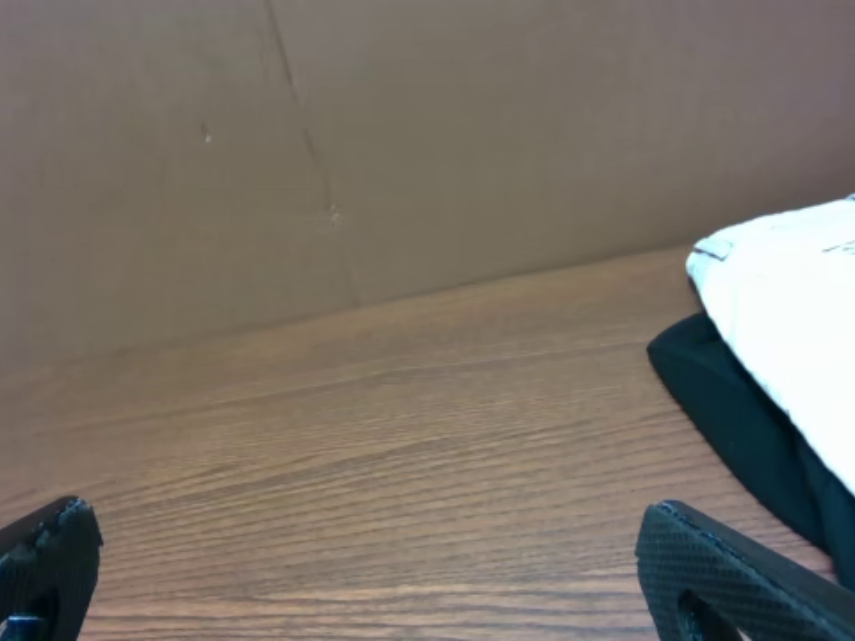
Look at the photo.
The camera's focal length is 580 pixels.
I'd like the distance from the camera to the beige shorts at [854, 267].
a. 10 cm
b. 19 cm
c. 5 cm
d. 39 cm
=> d
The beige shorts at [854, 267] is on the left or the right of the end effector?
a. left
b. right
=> b
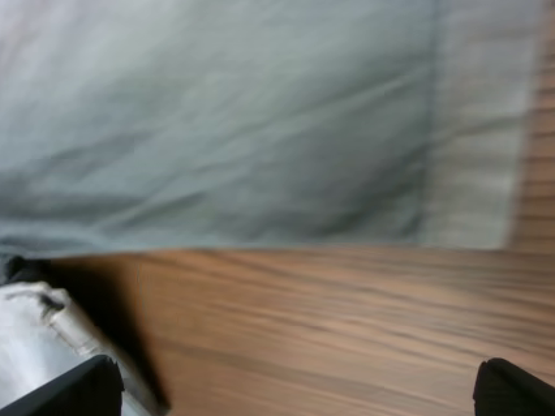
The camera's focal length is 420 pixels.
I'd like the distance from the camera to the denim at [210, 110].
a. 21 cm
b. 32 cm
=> a
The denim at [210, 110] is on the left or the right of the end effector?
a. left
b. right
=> a
